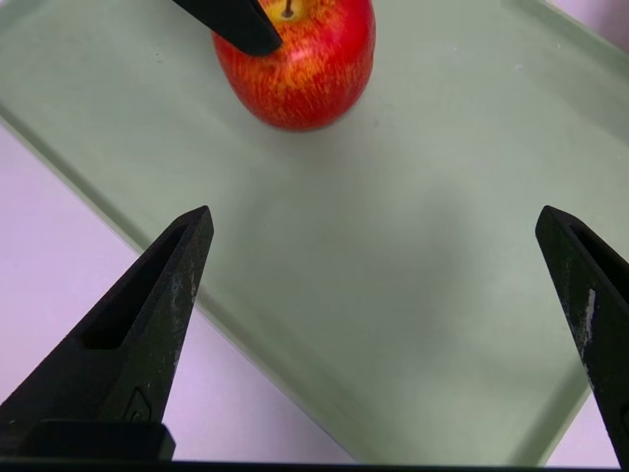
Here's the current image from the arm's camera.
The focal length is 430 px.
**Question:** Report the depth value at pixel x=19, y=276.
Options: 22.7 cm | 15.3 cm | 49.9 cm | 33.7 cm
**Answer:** 22.7 cm

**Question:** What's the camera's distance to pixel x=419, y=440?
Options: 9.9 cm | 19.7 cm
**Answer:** 19.7 cm

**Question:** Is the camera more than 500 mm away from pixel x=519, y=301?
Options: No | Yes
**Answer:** No

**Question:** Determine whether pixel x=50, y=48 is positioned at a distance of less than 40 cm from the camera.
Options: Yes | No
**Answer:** Yes

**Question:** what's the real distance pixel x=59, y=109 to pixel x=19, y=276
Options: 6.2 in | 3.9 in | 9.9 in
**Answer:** 3.9 in

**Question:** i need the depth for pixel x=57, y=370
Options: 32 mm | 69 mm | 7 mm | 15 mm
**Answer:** 69 mm

